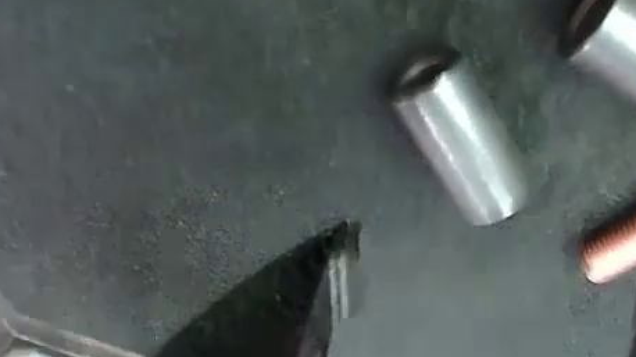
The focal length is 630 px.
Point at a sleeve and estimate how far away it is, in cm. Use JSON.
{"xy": [458, 135], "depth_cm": 13.6}
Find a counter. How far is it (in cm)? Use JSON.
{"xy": [149, 15], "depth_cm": 14.2}
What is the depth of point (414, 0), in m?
0.133
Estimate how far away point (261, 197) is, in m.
0.169
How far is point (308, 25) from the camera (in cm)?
13.9
